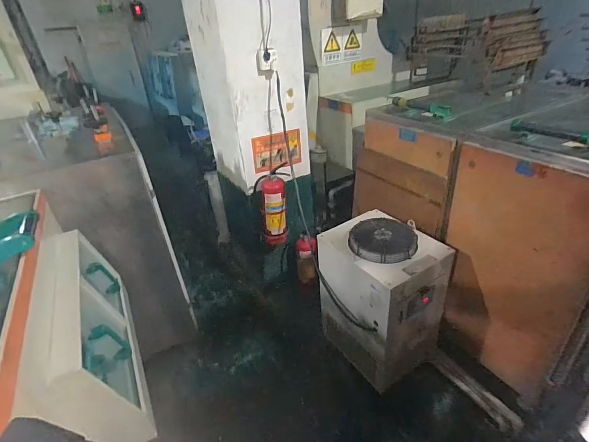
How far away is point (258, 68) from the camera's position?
1498 mm

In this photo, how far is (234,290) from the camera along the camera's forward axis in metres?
2.143

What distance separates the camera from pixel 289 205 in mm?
1891

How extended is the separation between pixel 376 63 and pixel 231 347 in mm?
1895

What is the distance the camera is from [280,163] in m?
1.744

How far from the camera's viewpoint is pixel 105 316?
3.595 feet

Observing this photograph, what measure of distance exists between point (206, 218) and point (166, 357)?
1.276 m

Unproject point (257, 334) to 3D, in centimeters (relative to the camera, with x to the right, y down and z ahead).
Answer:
(-22.5, 69.4, 204.3)

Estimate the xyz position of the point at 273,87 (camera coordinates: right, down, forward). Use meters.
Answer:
(-0.100, -0.621, 1.561)

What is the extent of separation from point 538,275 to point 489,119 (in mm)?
725

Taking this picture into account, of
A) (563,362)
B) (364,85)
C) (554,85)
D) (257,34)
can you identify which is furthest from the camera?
(364,85)

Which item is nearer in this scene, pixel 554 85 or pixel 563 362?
pixel 563 362

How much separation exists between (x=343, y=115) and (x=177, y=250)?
167.6 centimetres

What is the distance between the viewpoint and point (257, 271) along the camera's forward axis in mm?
2098

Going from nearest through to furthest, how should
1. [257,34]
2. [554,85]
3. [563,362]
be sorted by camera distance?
[563,362]
[257,34]
[554,85]

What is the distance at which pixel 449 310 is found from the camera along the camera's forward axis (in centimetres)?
148.3

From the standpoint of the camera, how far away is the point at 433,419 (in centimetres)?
133.7

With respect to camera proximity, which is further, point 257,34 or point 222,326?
point 222,326

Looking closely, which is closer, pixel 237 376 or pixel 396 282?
pixel 396 282

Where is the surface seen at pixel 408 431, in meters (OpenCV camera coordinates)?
(0.450, 0.834, 1.329)

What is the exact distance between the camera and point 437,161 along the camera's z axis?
130.7 cm

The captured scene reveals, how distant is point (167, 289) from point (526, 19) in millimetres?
2082

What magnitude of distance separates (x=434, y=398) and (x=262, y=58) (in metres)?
1.626
